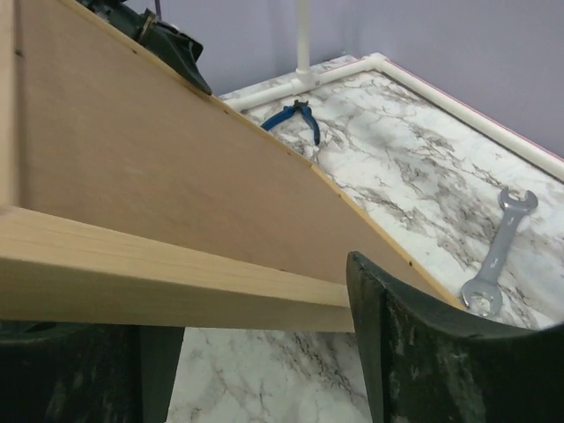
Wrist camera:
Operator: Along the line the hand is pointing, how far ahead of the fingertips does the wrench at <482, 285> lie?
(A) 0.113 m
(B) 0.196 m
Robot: (A)
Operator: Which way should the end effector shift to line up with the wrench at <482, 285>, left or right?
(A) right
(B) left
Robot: (A)
